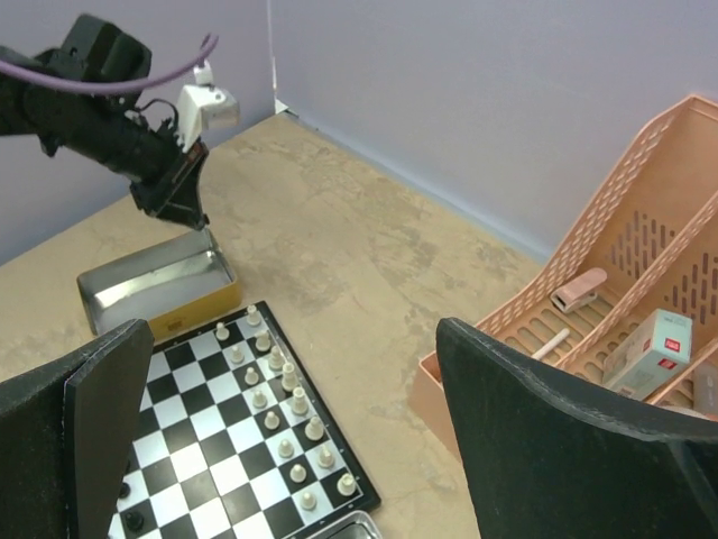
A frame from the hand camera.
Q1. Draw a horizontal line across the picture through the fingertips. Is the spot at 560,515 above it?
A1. No.

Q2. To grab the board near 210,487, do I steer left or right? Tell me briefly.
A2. I'd say left.

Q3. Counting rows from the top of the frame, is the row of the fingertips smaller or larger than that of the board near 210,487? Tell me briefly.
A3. The row number is smaller for the fingertips.

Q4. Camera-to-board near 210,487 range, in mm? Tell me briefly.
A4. Estimated at 491 millimetres.

